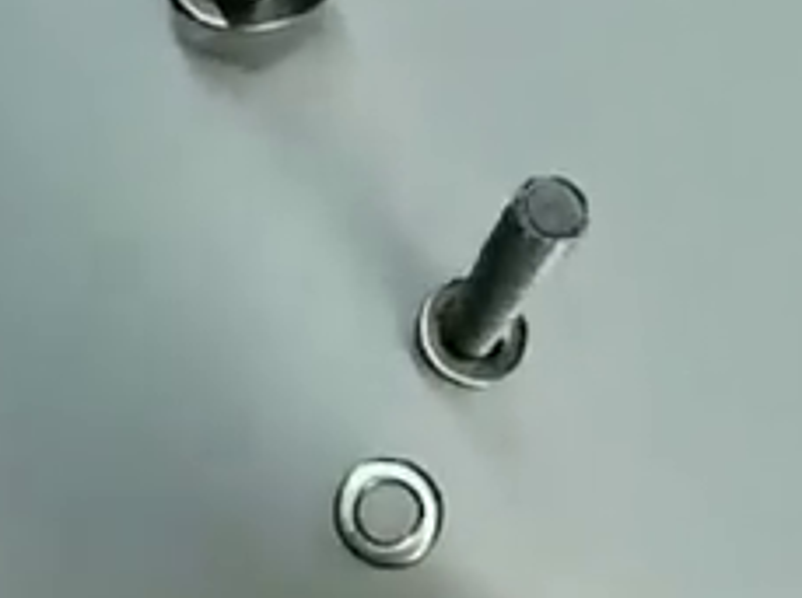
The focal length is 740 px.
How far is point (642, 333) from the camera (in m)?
0.145
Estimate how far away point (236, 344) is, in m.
0.135
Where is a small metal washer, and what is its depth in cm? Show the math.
Pixel: (379, 487)
Edge pixels: (334, 514), (439, 514)
Size in pixels = 439 - 334 = 105 px
Actual size ~ 1.9 cm
Distance = focal length * actual size / size in pixels = 740 * 1.9 / 105 = 13.4 cm
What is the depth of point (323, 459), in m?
0.131
